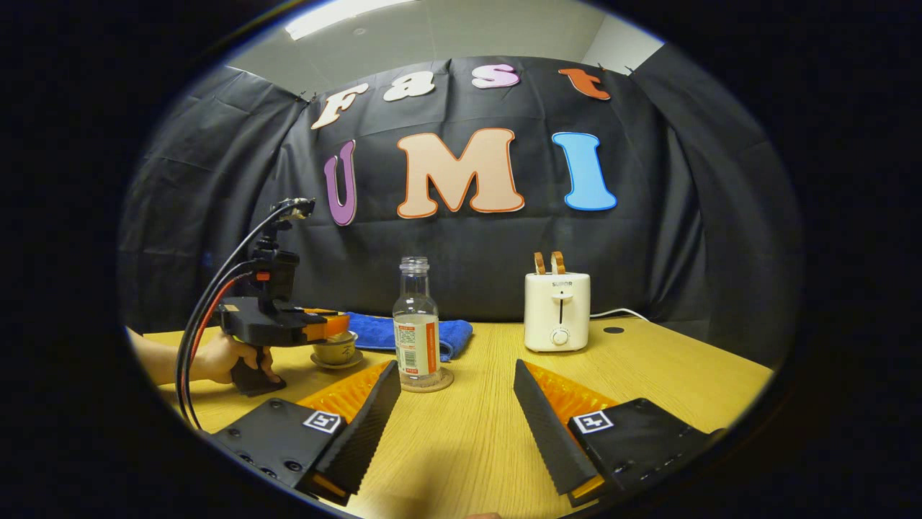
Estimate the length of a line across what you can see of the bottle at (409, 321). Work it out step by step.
Physical size ≈ 6.0 cm
Edges: (393, 323), (438, 320)
Apparent size = sqrt((438 - 393)^2 + (323 - 320)^2) = 45 px
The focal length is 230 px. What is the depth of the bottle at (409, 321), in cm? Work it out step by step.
Depth = focal length * physical size / apparent size = 230 * 6.0 / 45 = 30.7 cm
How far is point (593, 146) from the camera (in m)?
0.556
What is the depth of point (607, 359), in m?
0.325
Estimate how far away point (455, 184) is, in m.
0.632
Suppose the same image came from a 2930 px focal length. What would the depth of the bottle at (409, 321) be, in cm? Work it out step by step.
Depth = focal length * physical size / apparent size = 2930 * 6.0 / 45 = 390.7 cm
